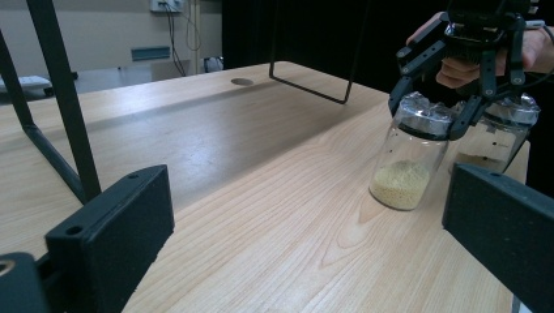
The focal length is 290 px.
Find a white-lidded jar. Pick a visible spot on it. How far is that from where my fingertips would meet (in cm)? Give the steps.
Where the fingertips would meet: at (301, 175), depth ~ 11.4 cm
White-lidded jar: at (410, 155), depth ~ 32.0 cm
Ahead = object depth - fingertip depth = 32.0 - 11.4 = 20.6 cm
Right of the fingertips ~ 14.1 cm
Down from the fingertips ~ -0.9 cm
Straight-line distance = sqrt(ahead**2 + right**2 + down**2) = sqrt(20.6**2 + 14.1**2 + (-0.9)**2) = 25.0 cm
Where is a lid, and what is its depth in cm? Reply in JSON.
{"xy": [423, 119], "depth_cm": 29.7}
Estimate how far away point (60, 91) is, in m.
0.226
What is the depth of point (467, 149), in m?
0.438
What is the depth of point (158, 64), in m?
1.876
